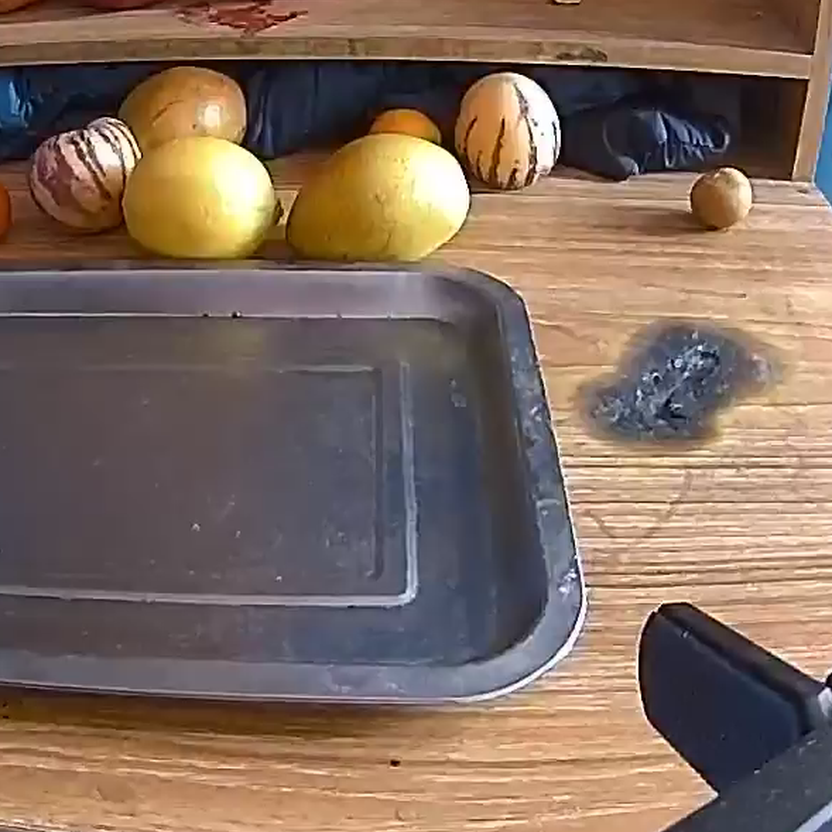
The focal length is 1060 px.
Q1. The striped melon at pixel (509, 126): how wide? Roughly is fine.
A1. 5 cm

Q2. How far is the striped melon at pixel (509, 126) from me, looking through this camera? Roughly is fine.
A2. 46 cm

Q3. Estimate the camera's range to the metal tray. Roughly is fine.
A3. 33 cm

